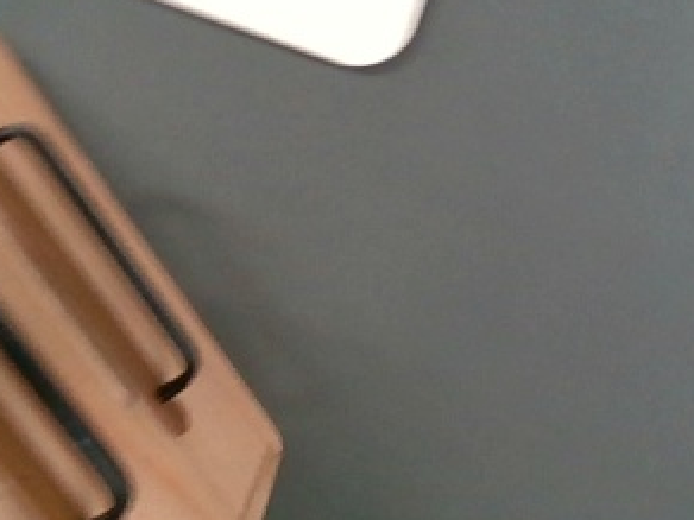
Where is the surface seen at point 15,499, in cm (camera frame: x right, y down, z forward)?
(-12.6, 9.1, 35.2)

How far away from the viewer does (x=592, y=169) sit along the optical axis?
1.943 feet

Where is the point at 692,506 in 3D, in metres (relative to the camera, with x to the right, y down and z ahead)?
(0.251, 0.180, 0.648)

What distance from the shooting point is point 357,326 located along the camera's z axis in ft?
2.073

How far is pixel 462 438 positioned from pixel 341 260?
0.510 ft

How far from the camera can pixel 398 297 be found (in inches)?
24.57

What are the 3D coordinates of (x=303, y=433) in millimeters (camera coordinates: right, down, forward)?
(-31, 124, 656)

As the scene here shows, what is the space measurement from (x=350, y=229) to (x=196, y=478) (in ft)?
0.654

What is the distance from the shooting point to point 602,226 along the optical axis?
0.601 metres

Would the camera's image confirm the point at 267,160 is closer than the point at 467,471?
Yes

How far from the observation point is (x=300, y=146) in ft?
1.978

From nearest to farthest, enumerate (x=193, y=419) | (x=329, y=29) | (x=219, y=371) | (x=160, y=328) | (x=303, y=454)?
(x=160, y=328) < (x=193, y=419) < (x=329, y=29) < (x=219, y=371) < (x=303, y=454)

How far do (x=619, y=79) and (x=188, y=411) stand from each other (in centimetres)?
33.7

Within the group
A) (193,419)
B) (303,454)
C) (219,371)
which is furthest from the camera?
(303,454)

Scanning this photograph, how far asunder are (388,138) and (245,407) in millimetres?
205

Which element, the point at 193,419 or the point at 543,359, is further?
the point at 543,359

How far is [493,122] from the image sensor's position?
589mm

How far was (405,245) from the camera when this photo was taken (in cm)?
61.4

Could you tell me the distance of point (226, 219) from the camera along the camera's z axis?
2.032 ft

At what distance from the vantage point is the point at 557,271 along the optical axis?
0.611m

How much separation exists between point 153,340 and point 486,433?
251mm

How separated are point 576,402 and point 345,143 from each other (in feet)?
0.791
